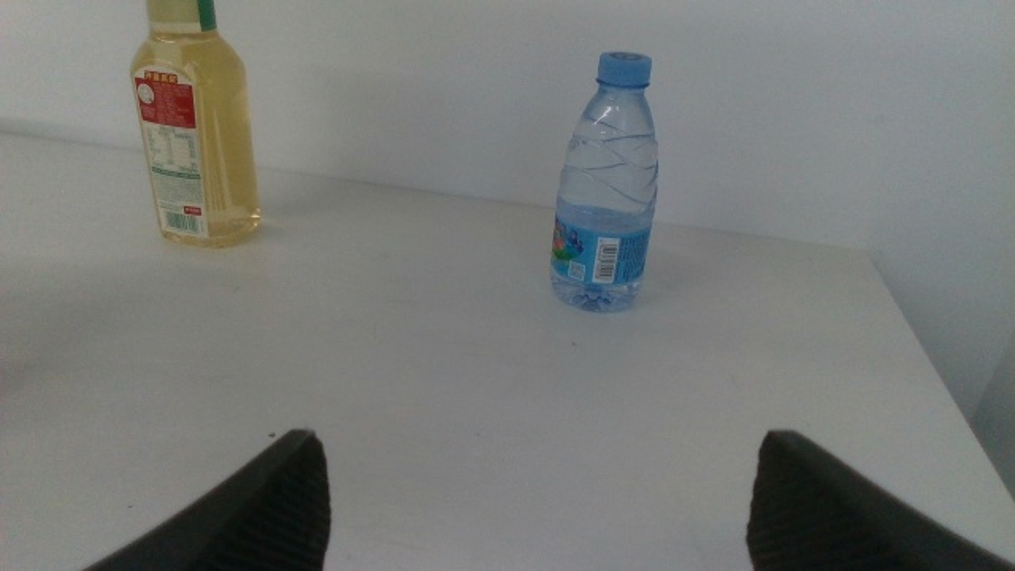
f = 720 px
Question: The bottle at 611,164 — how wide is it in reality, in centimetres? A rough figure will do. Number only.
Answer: 6

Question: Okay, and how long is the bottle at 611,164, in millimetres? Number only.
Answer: 167

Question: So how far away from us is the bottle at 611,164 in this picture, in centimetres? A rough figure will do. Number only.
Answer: 45

